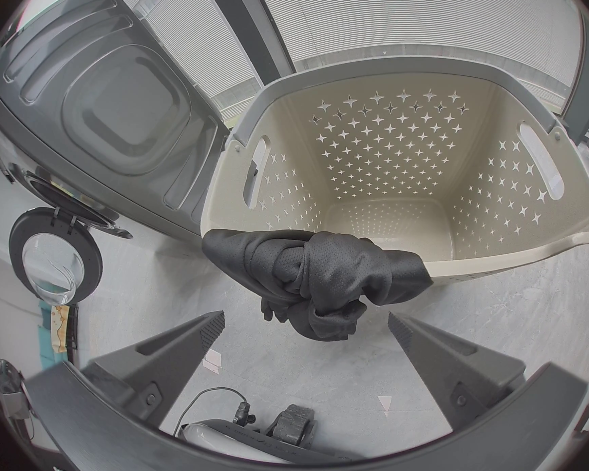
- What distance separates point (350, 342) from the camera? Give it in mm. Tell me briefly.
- 358 mm.
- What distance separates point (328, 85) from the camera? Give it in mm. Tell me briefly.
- 194 mm.
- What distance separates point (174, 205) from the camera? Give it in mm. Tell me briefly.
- 344 mm.
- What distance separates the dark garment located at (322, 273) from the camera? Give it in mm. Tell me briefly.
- 108 mm.
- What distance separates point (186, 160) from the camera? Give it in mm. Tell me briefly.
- 361 mm.
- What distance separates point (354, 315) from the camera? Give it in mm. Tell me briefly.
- 133 mm.
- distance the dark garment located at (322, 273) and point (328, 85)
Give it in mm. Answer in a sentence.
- It's about 250 mm.
